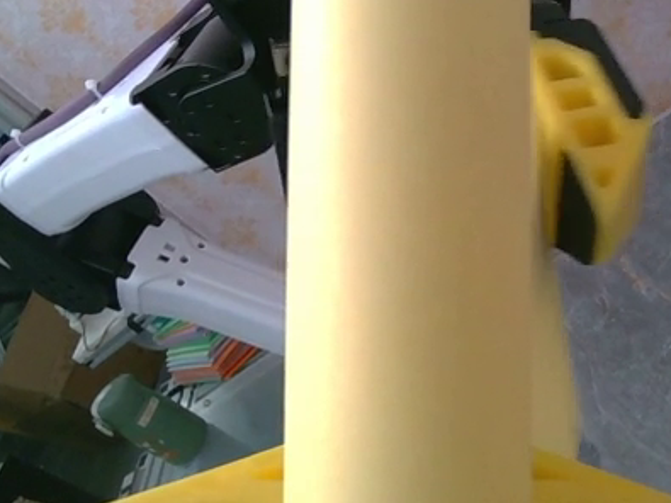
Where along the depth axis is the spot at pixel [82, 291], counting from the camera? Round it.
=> 0.49 meters
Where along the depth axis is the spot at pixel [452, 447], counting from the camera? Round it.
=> 0.05 meters
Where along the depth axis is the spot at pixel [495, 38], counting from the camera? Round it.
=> 0.06 meters
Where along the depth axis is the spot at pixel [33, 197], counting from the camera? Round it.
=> 0.44 meters
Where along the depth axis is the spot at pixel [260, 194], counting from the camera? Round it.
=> 0.81 meters
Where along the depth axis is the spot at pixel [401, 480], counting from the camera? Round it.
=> 0.05 meters
